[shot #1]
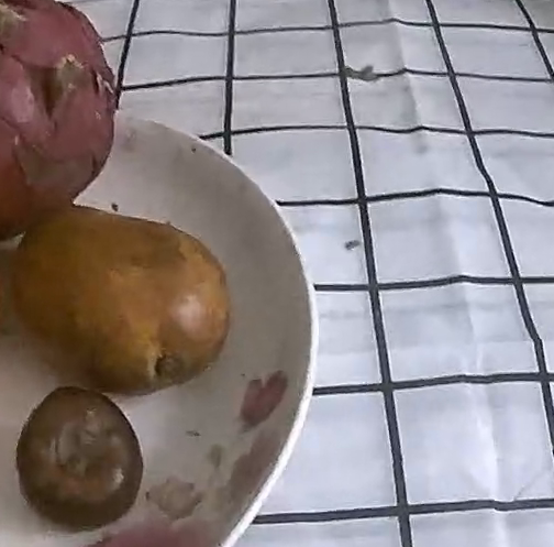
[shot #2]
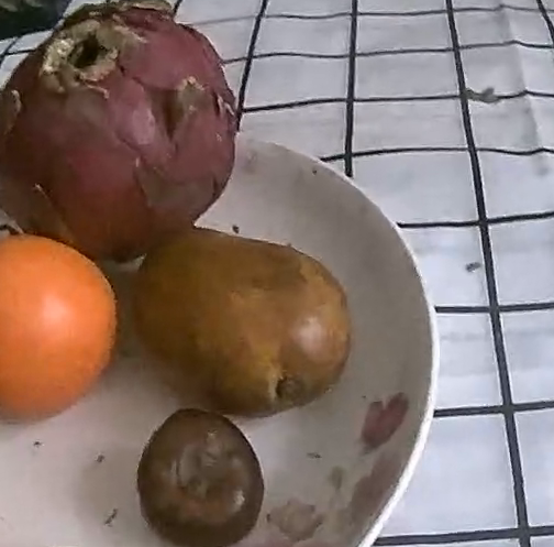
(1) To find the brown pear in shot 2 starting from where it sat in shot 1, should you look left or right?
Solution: Right.
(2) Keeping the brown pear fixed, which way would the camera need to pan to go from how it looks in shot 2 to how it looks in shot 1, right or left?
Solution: Right.
